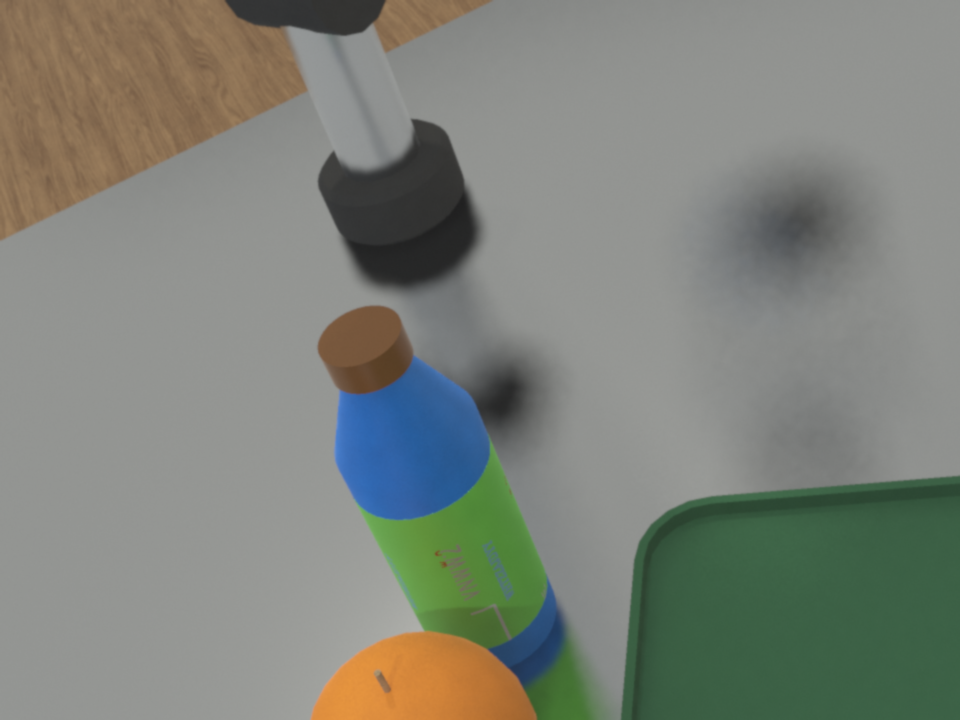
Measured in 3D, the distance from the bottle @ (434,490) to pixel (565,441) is 6.2 inches.
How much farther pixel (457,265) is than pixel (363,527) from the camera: 4.7 inches.
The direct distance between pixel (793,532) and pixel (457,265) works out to 10.5 inches.
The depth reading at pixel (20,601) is 26.6 inches.
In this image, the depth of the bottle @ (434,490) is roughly 19.6 inches.
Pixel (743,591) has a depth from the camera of 21.9 inches.
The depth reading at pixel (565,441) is 25.4 inches.
